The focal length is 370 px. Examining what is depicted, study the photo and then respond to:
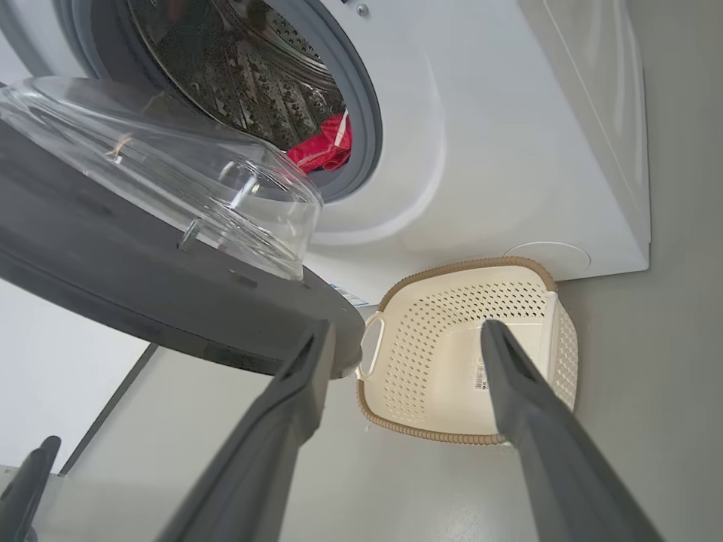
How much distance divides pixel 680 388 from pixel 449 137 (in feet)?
1.214

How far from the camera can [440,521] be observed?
19.86 inches

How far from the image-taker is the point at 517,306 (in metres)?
0.527

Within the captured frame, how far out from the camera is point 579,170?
12.66 inches

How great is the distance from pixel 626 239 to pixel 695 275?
114 mm

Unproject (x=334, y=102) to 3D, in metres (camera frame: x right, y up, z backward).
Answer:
(-0.043, 0.264, -0.580)

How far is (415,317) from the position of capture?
0.622 metres

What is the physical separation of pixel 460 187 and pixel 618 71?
259mm

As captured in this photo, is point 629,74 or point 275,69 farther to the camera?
point 275,69

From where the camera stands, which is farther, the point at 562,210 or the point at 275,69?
the point at 275,69

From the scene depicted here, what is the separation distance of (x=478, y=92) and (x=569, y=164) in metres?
0.111

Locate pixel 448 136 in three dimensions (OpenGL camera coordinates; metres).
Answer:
(0.081, 0.125, -0.336)

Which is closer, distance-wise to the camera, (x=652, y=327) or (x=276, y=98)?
(x=652, y=327)

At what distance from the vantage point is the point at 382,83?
332 mm

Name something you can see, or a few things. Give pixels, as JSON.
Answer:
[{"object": "basket", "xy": [441, 433]}]

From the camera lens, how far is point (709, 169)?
17.45 inches

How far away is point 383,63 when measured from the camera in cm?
31.3

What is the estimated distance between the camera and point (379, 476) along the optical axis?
2.030 ft
